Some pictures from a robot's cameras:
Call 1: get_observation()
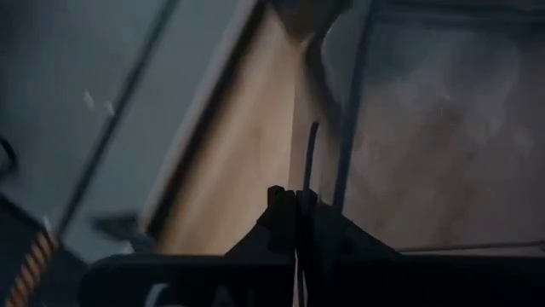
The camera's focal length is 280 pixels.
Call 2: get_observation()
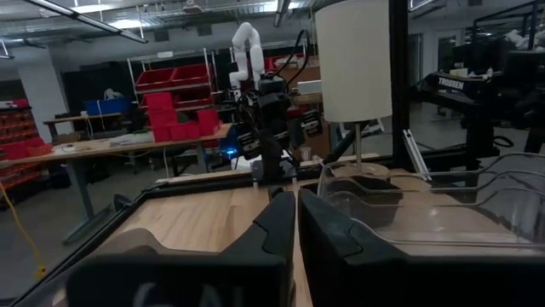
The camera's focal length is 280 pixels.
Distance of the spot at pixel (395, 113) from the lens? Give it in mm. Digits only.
753
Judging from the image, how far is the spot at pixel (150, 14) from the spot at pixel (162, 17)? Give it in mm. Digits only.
183
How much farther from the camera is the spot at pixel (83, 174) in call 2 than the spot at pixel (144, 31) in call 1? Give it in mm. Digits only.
2260
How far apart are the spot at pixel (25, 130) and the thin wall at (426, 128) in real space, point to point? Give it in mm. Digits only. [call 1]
585
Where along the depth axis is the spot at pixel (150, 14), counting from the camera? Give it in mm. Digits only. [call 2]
4473
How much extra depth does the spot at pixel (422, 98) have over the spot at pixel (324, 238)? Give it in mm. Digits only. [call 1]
150
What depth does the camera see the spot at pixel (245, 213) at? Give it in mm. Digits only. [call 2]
614
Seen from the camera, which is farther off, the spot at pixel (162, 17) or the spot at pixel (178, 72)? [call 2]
spot at pixel (162, 17)
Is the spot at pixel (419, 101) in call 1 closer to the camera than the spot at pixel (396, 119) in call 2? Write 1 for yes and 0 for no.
1
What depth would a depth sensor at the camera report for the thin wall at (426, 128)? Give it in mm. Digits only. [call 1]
220
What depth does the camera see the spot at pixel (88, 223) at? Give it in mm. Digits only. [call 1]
393
